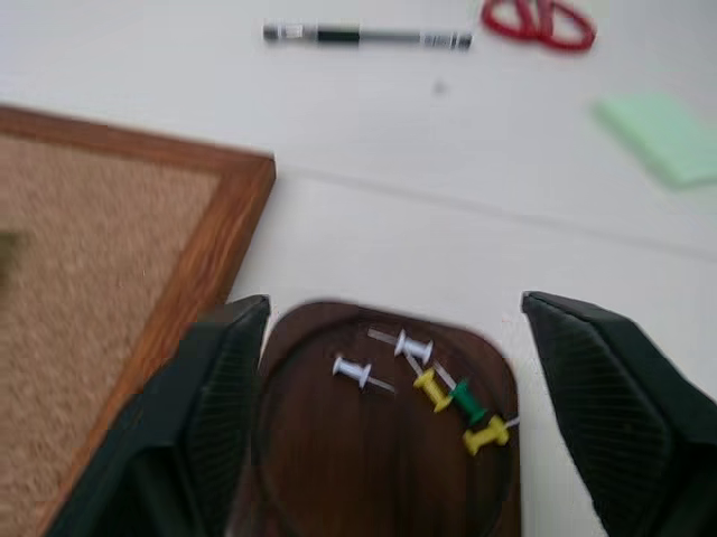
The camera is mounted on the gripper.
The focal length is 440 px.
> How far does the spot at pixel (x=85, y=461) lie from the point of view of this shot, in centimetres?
That's 12.6cm.
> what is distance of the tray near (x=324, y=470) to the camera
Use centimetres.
13.4cm, roughly.
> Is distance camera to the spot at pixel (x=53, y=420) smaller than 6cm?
No
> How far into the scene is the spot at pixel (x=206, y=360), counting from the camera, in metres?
It's about 0.068m away.
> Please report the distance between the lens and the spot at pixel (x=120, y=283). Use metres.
Close to 0.161m.
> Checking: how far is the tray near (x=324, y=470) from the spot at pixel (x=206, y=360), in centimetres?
approx 8.3cm
